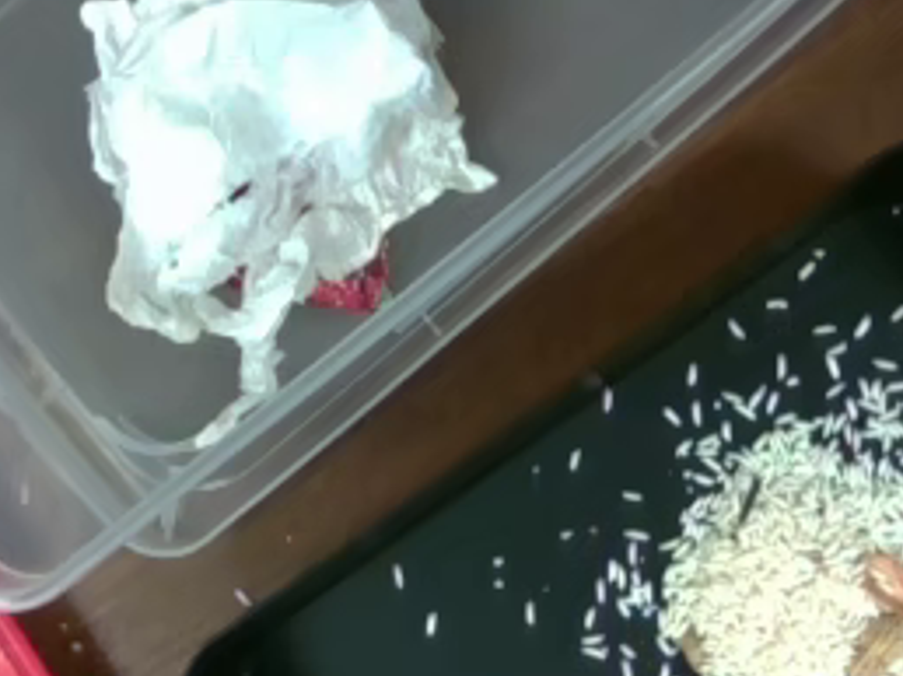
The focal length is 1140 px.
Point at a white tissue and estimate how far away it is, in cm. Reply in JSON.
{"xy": [271, 92], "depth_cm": 31.2}
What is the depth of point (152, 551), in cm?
35.6
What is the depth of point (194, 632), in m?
0.360
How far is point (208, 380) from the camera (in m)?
0.357
